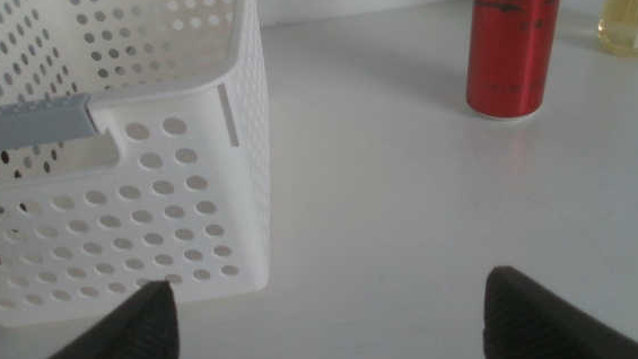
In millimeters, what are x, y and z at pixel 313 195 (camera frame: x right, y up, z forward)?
(-4, -11, 356)

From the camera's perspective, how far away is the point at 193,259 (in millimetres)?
279

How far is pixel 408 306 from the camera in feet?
0.889

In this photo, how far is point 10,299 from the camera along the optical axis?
0.906 feet

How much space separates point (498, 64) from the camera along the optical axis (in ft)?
1.170

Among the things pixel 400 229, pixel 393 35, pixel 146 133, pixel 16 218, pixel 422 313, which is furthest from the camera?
pixel 393 35

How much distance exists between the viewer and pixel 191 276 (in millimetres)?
288

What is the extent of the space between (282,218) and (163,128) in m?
0.145

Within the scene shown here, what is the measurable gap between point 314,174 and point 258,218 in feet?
0.384

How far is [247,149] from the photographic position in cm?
23.6

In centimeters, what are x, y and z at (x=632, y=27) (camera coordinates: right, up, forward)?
(26.3, 12.8, 43.2)

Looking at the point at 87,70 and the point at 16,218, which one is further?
the point at 87,70

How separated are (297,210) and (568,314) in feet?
0.851

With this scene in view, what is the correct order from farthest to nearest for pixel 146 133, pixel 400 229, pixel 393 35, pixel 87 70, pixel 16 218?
pixel 393 35, pixel 87 70, pixel 400 229, pixel 16 218, pixel 146 133

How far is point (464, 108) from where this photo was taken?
0.421m

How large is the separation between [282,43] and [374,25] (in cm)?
10.7

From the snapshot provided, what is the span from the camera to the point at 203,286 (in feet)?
0.959

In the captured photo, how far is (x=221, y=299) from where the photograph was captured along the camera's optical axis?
292 mm

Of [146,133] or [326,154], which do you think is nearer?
[146,133]

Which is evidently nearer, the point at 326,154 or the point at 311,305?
the point at 311,305

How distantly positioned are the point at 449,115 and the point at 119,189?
276mm

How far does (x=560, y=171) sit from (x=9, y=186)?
1.048ft

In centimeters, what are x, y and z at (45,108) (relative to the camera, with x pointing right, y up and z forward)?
(-10.5, 2.7, 19.8)
